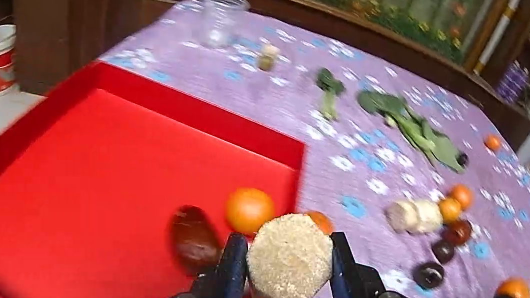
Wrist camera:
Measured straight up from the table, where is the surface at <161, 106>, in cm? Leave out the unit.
1.9
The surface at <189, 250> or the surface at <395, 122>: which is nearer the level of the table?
surface at <395, 122>
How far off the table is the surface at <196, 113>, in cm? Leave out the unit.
2.5
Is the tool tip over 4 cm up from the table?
Yes.
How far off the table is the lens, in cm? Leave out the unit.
19.3
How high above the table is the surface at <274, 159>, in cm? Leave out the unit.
0.0
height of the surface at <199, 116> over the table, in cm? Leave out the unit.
2.2
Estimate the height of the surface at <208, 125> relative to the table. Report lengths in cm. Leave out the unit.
1.6
